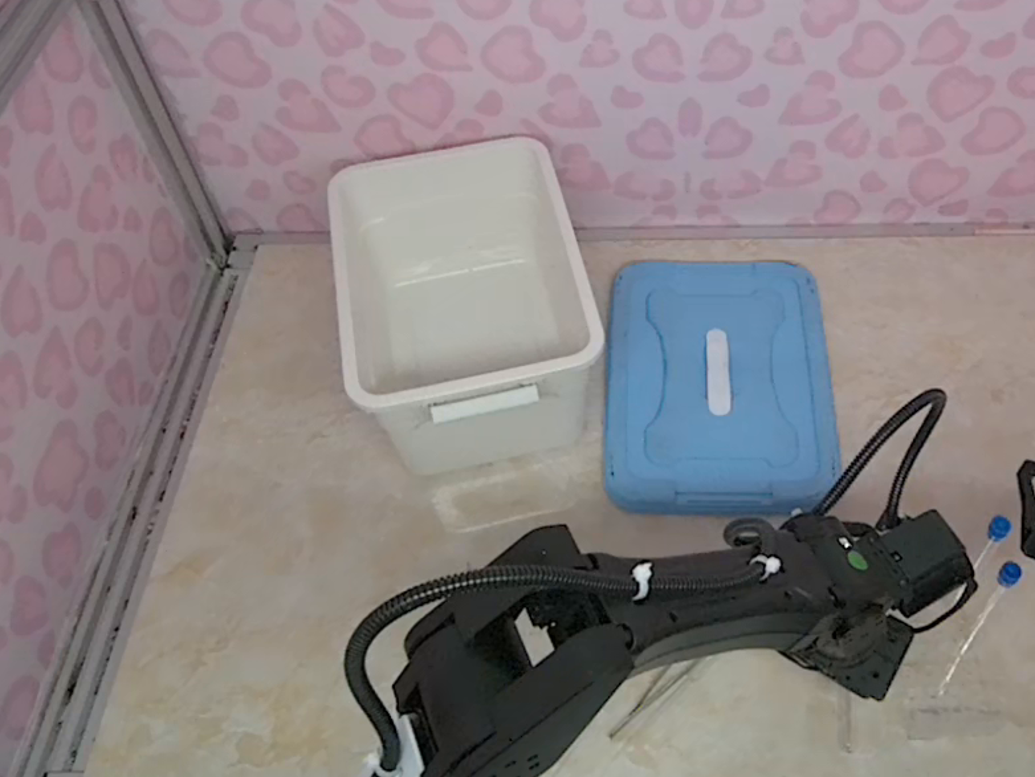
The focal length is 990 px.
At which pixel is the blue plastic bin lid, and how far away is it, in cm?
(716, 373), 107.9 cm
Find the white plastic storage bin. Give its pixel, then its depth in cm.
(465, 313), 115.8 cm
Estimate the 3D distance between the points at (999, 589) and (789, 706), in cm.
21.4
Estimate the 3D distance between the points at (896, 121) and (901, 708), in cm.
63.8
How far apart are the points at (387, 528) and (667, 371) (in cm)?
33.4
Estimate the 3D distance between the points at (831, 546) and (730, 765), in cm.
29.5
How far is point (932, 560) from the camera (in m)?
0.697
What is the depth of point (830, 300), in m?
1.166
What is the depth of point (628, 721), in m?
0.856
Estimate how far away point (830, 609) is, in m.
0.618
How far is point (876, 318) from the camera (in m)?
1.152
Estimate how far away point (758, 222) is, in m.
1.259
